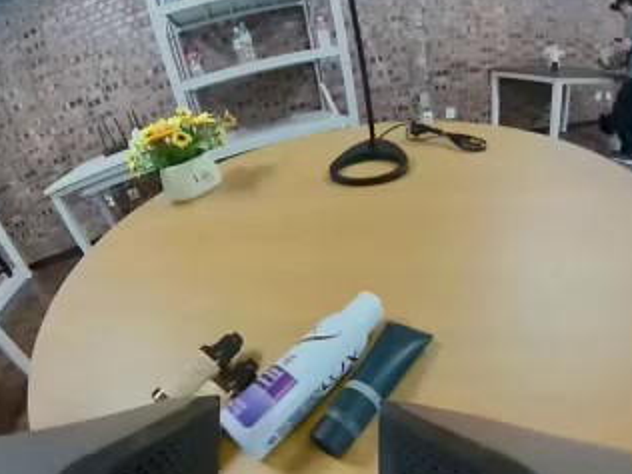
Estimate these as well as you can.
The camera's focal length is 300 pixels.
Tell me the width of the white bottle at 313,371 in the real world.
3.8 cm
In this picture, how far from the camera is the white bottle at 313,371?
18.6 cm
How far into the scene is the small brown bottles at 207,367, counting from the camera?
21.4 cm
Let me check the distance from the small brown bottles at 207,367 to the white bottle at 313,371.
8.5 cm
